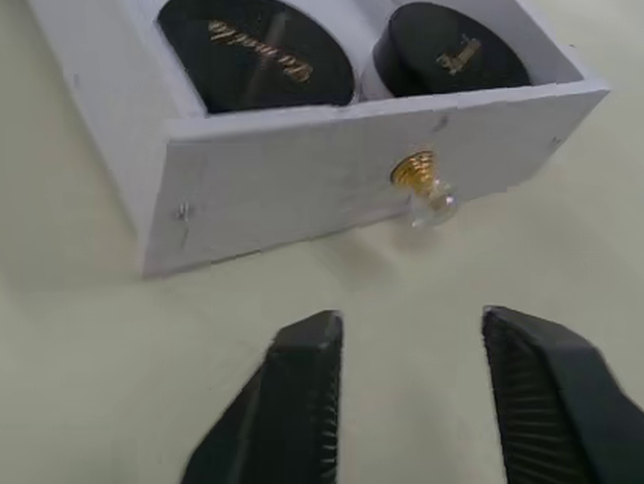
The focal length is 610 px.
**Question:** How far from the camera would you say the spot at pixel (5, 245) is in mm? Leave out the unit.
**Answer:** 138

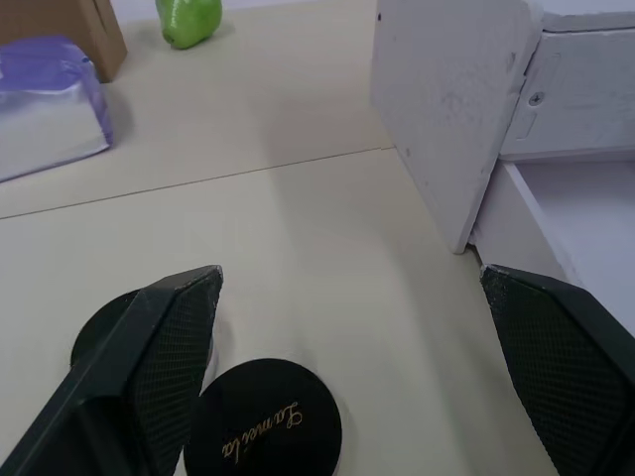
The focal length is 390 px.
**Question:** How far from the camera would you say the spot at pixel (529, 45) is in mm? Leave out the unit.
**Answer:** 132

